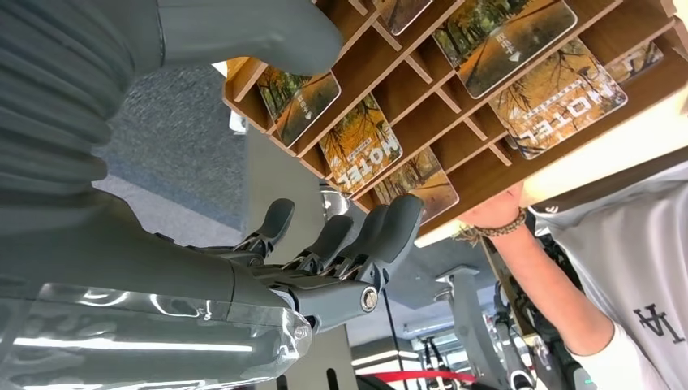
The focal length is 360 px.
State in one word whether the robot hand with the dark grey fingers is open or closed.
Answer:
Open
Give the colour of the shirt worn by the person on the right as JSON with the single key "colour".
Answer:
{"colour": "white"}
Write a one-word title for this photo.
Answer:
Robotics
Find out if the card at pixel (361,153) is farther than 10 cm from the camera
Return a boolean.
Answer:
true
